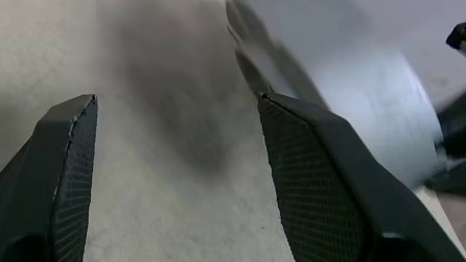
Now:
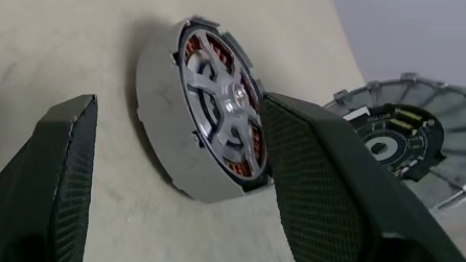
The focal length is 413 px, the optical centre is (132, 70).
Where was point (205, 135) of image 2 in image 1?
moved
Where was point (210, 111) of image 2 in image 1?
moved
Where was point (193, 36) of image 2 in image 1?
moved
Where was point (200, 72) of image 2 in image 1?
moved
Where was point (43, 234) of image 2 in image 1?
on the gripper
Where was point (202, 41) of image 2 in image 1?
moved
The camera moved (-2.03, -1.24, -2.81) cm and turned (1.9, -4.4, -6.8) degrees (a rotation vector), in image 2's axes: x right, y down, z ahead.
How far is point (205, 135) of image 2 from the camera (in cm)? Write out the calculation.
In image 1: it moved, so can't triangulate
Estimated depth ≈ 13.4 cm
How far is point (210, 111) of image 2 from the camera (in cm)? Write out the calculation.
In image 1: it moved, so can't triangulate
Estimated depth ≈ 14.3 cm
